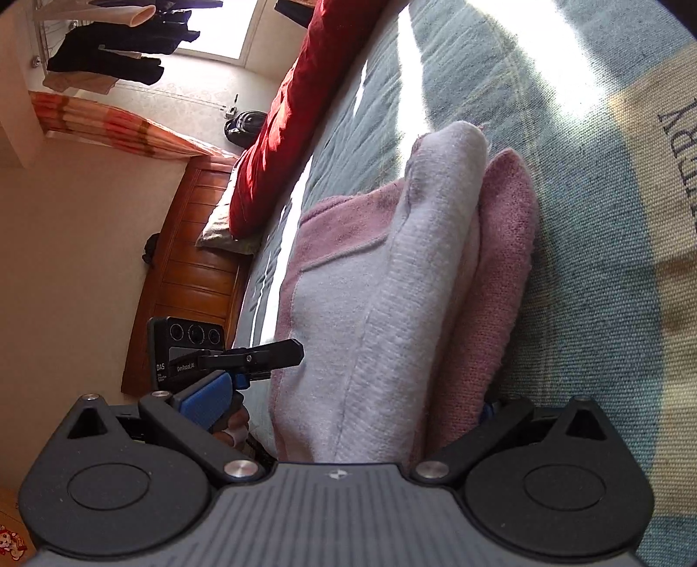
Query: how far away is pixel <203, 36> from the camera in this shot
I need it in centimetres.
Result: It's roughly 191.3cm from the lens.
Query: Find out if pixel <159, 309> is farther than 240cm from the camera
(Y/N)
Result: N
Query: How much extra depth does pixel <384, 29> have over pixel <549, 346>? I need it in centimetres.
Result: I'd say 31.0cm.
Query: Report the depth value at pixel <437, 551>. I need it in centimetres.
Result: About 3.6cm from the camera.
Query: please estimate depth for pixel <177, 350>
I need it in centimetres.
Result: Somewhere near 30.0cm.
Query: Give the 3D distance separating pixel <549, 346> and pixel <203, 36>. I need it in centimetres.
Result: Approximately 308.0cm.
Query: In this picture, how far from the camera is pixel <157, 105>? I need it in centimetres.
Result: It's about 183.3cm away.
